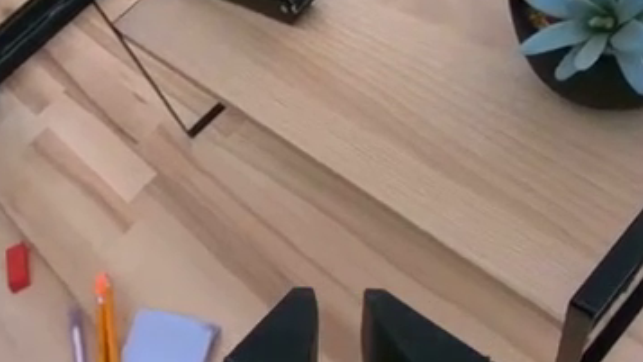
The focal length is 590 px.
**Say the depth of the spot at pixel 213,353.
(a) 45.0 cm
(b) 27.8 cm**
a

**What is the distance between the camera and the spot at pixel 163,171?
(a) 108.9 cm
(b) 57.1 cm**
b

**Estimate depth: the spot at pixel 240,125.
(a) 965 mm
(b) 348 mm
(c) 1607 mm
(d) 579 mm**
d

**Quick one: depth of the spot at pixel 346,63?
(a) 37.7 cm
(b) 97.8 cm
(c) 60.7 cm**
a

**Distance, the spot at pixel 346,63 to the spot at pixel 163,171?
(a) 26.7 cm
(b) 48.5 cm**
a

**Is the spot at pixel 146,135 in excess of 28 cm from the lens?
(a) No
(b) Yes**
b

